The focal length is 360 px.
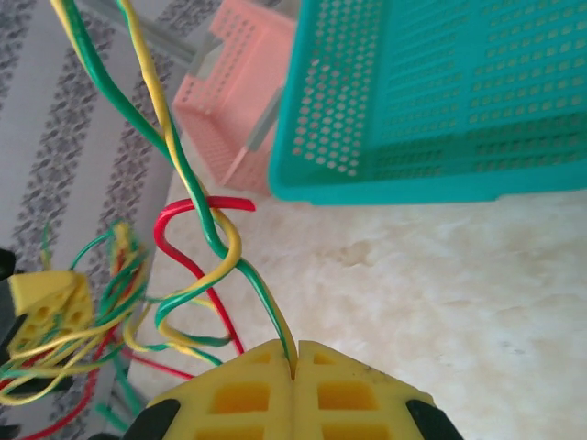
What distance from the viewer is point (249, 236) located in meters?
0.518

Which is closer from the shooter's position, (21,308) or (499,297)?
(21,308)

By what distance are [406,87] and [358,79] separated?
0.169 feet

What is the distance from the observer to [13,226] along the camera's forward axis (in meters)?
0.641

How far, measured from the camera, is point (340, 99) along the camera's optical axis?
1.218ft

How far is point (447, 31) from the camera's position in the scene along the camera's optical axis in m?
0.351

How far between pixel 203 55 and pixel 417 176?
1.470 feet

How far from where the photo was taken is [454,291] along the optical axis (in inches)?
11.55

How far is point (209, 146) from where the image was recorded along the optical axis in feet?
1.809

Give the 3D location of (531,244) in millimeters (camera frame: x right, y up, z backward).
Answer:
(174, -15, -261)

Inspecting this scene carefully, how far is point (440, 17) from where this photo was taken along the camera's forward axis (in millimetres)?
360

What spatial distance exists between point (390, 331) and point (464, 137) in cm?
18.4

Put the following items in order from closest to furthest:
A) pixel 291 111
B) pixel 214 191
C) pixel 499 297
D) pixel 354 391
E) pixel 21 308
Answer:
pixel 354 391 < pixel 21 308 < pixel 499 297 < pixel 291 111 < pixel 214 191

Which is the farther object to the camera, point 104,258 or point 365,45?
point 104,258

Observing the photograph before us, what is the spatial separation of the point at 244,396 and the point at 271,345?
0.016m

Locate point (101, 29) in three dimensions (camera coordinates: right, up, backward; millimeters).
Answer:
(-399, 403, -739)

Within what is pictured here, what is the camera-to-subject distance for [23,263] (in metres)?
0.650

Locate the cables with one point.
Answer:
[210,229]
